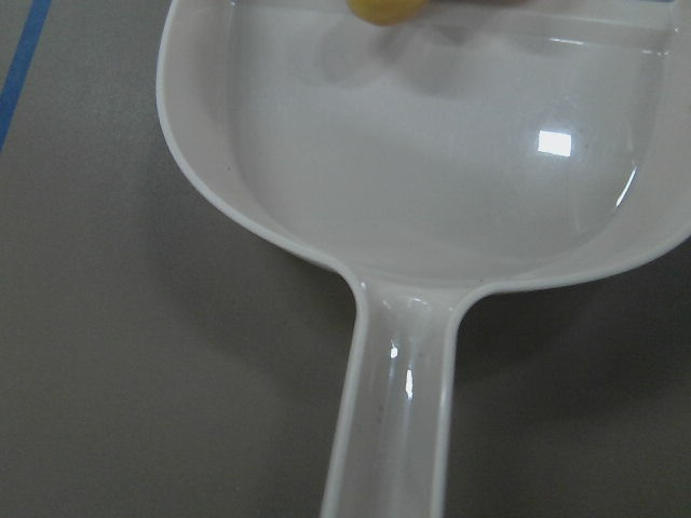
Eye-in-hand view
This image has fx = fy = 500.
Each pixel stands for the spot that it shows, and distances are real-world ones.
Q1. Say how far pixel (341, 117) is from pixel (305, 296). Round it.
A1. 3 inches

Q2. Report the depth value at pixel (341, 117).
(A) 14 inches
(B) 29 inches
(C) 20 inches
(D) 9 inches
A2. D

Q3. Compare the depth of pixel (648, 449) and pixel (112, 203). Which is farther?
(A) pixel (112, 203)
(B) pixel (648, 449)
A3. A

